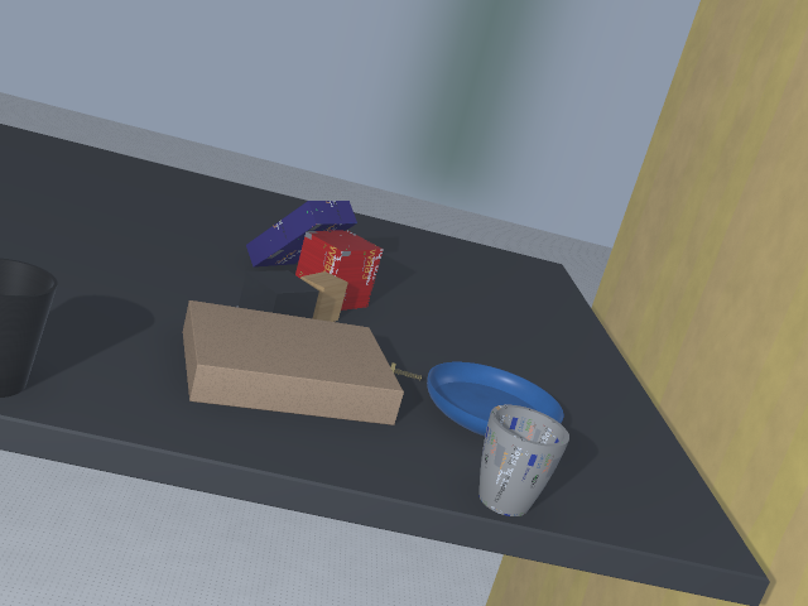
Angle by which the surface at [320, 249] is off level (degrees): 89
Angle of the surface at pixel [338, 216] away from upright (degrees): 45
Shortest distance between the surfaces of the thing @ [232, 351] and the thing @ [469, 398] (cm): 4.4
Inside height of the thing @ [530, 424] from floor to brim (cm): 7.0
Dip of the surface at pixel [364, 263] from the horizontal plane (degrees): 90
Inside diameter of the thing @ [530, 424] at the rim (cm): 5.9
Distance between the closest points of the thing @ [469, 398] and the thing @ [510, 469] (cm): 6.8
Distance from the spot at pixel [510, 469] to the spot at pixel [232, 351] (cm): 27.2
